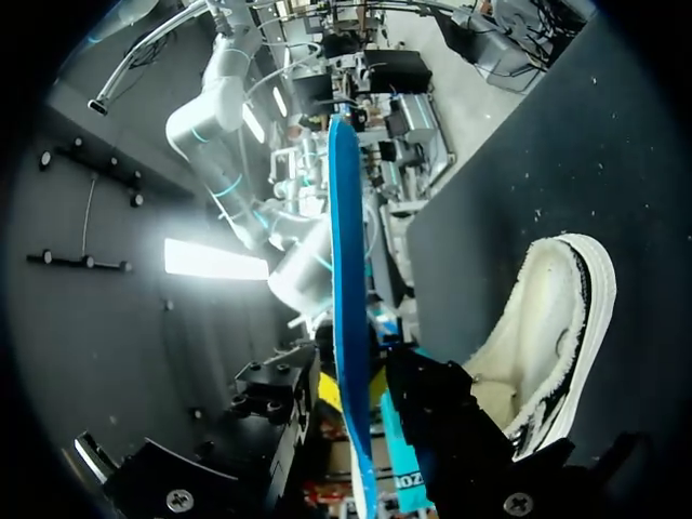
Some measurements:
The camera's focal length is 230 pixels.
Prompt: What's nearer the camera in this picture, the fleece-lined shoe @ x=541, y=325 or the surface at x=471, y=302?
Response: The fleece-lined shoe @ x=541, y=325 is closer.

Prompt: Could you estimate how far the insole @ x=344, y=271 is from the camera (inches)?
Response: 2.9 inches.

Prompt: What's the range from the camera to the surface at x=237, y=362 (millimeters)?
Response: About 3199 millimeters from the camera.

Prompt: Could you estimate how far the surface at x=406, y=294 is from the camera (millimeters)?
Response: About 1308 millimeters.

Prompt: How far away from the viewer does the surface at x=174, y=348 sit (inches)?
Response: Roughly 77.7 inches from the viewpoint.

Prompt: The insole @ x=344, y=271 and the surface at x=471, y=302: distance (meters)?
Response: That's roughly 0.328 meters.

